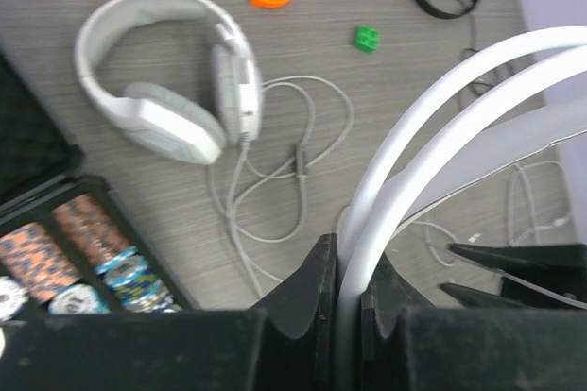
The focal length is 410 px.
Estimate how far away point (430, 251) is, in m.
0.666
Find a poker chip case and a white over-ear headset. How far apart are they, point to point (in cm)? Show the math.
Poker chip case: at (18, 175), depth ≈ 38.1 cm
White over-ear headset: at (160, 118), depth ≈ 40.7 cm
Difference in the image plane ≈ 13.5 cm
Depth difference = 40.7 − 38.1 = 2.6 cm
Total distance = √(difference in the image plane² + depth difference²) = √(13.5² + 2.6²) = 13.7 cm
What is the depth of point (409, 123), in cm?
10.9
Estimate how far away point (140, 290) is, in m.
0.408
